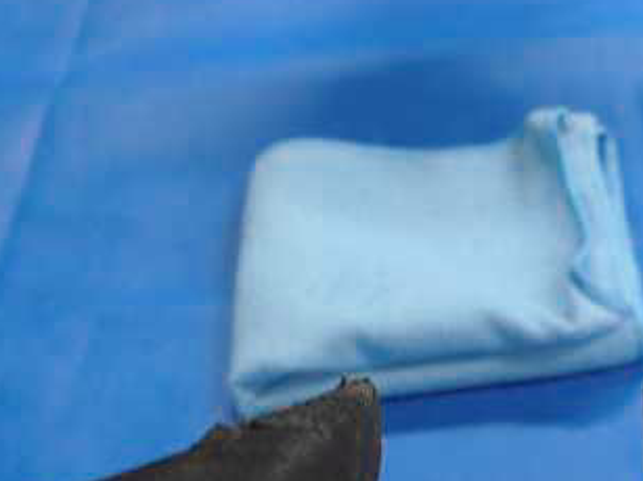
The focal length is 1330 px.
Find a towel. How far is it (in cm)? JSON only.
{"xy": [470, 266], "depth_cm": 49.1}
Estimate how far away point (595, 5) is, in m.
0.683
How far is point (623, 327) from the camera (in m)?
0.463
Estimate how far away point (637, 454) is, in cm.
44.4
